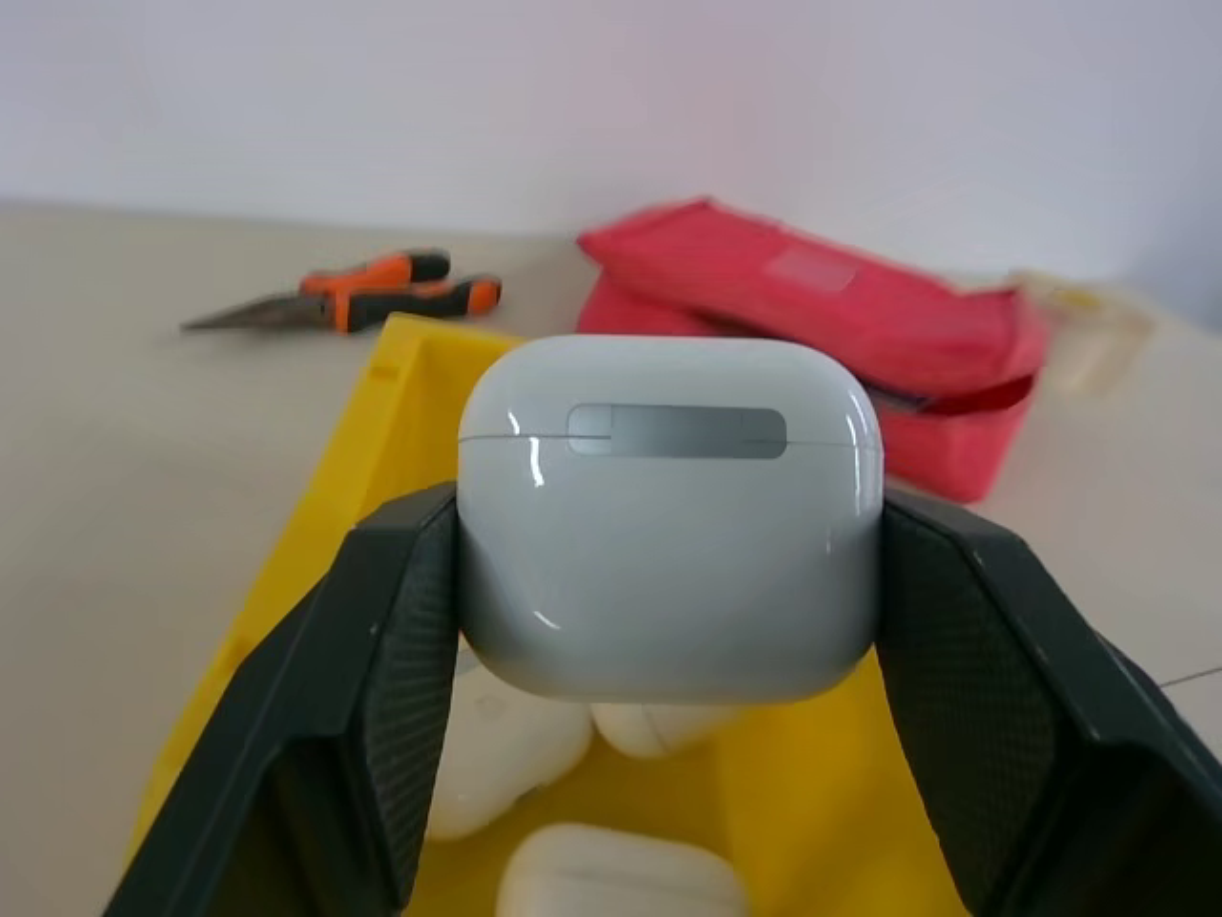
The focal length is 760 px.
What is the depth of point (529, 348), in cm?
9.4
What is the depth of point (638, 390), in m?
0.087
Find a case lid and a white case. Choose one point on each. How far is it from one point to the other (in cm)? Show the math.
Case lid: at (631, 396), depth ≈ 8.7 cm
White case: at (673, 495), depth ≈ 8.6 cm
Offset across the image ≈ 1.2 cm
Depth offset = 8.7 − 8.6 = 0.1 cm
Distance = √(offset across the image² + depth offset²) = √(1.2² + 0.1²) = 1.2 cm
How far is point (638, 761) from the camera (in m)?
0.212
